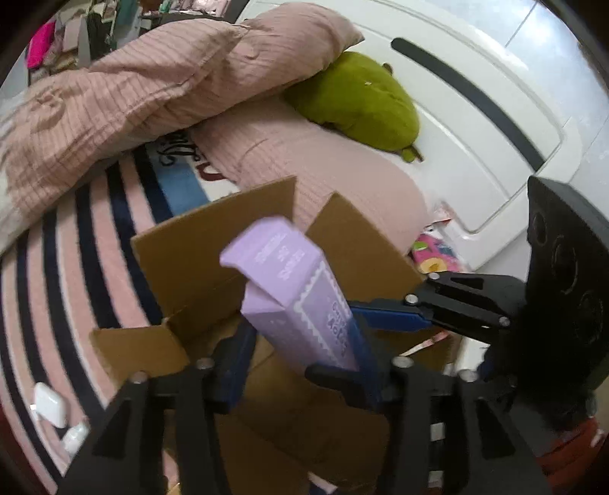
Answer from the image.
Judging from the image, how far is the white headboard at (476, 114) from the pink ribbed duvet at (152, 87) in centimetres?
68.2 cm.
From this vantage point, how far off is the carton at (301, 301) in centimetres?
8.9 cm.
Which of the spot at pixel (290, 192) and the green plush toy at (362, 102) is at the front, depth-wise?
The spot at pixel (290, 192).
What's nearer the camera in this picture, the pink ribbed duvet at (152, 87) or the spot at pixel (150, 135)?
The pink ribbed duvet at (152, 87).
